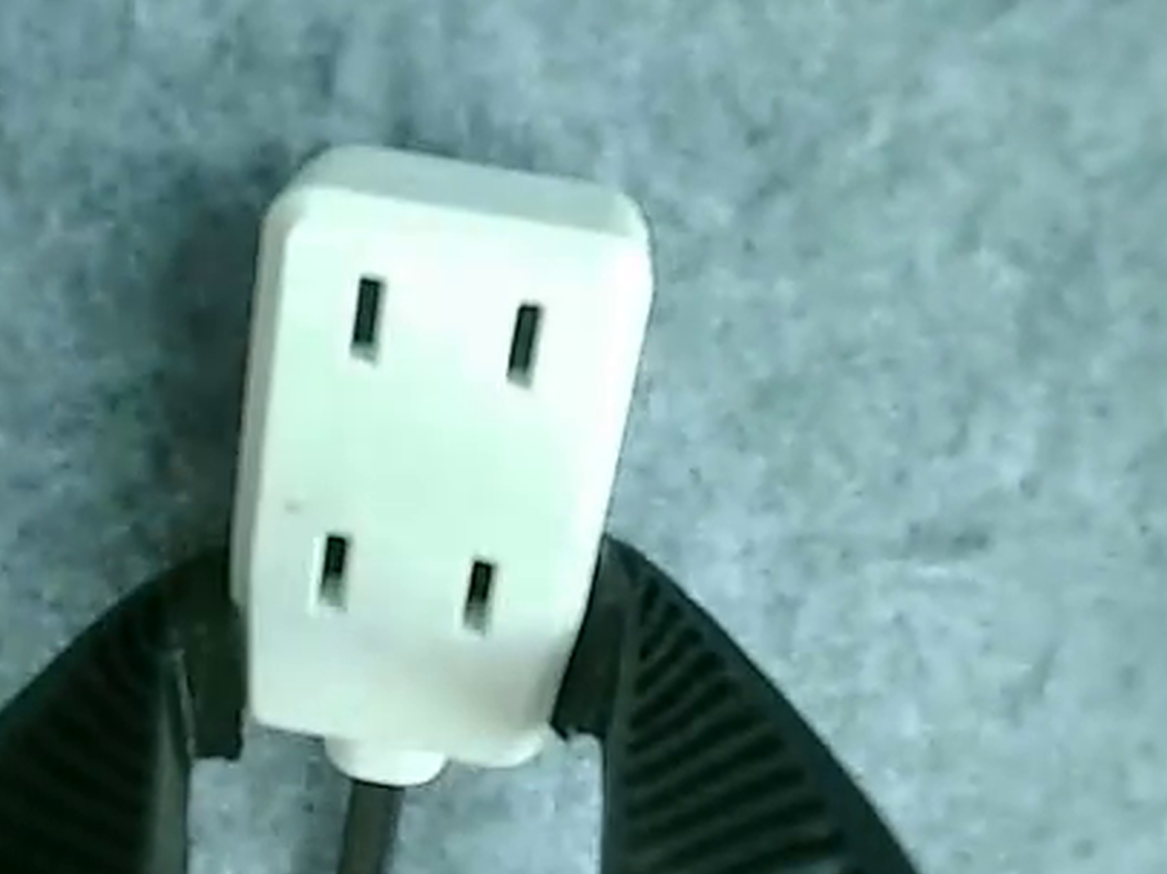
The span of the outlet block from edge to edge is 2.9 centimeters.
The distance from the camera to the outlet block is 9.9 centimeters.
